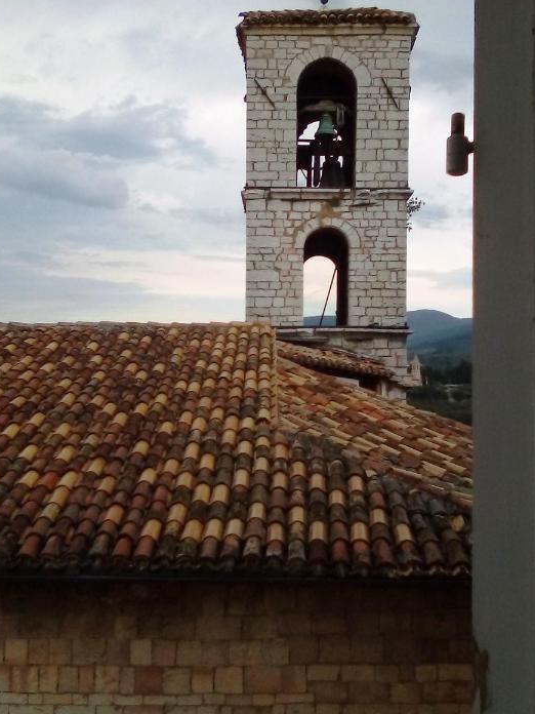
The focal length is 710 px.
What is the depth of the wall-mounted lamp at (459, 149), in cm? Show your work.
Edge pixels: (460, 112), (458, 177)
Physical span ≈ 11.7 cm
Span in the image = √((460 - 458)² + (177 - 112)²) = 65 px
Depth = focal length × physical span / span in the image = 710 × 11.7 / 65 = 127.8 cm
